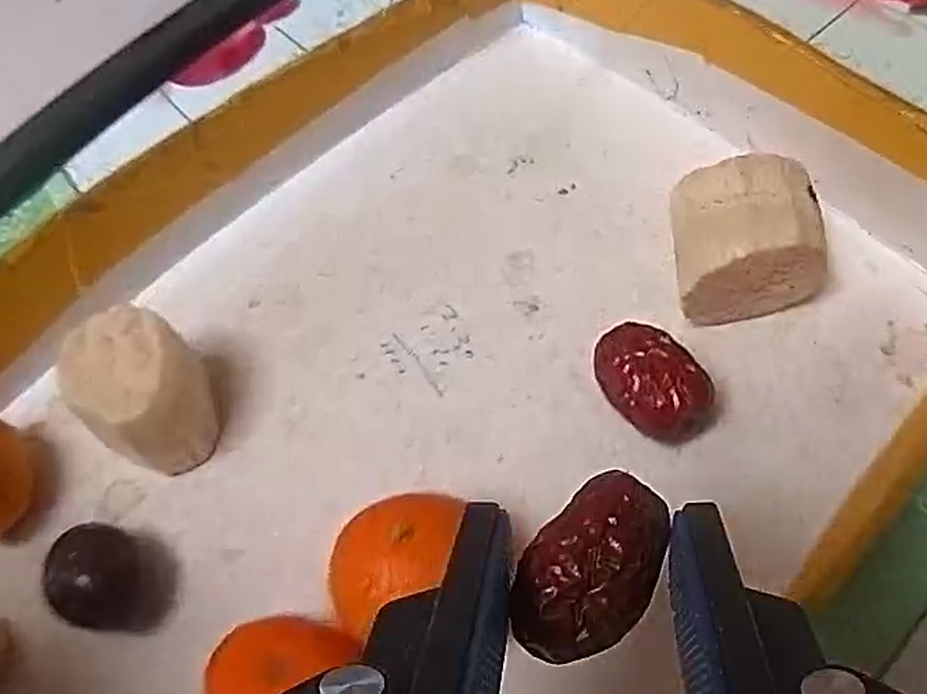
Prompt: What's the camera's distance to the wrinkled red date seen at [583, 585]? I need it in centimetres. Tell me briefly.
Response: Maybe 11.6 cm.

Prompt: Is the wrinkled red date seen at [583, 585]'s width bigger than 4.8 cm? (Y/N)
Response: N

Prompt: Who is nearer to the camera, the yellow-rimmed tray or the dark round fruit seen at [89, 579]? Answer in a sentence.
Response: The dark round fruit is nearer the lens.

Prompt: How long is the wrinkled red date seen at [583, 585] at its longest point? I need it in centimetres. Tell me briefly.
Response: 3.0 cm or so.

